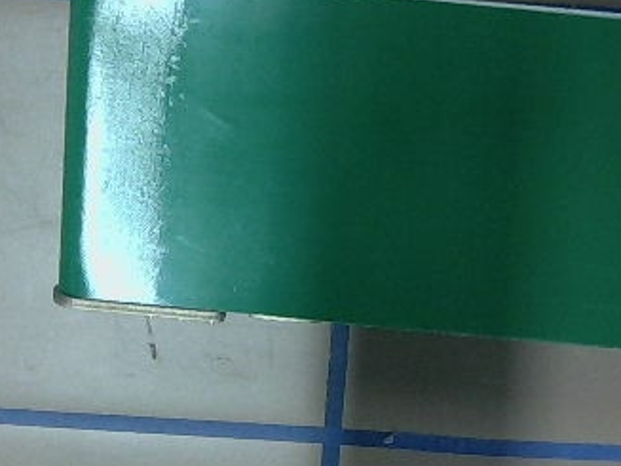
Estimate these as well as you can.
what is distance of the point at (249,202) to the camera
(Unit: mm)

397

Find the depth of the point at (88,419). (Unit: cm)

50.2

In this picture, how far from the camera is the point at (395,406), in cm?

50.1

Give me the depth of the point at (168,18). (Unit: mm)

376

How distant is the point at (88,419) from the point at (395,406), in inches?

6.8

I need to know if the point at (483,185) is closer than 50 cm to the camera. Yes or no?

Yes.

